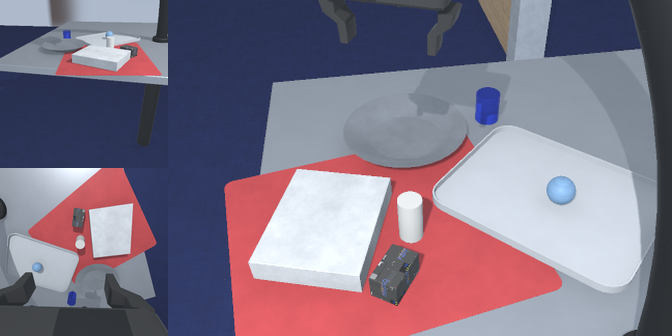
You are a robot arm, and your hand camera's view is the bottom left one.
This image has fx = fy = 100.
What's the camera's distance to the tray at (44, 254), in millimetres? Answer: 460 millimetres.
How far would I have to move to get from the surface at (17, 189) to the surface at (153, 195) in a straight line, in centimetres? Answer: 118.7 centimetres
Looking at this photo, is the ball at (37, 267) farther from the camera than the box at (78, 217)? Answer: yes
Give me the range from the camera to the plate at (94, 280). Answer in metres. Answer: 0.519 metres or so.
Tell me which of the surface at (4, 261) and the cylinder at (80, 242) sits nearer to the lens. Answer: The cylinder at (80, 242) is nearer.
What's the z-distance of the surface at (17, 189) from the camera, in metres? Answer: 0.362 metres or so.
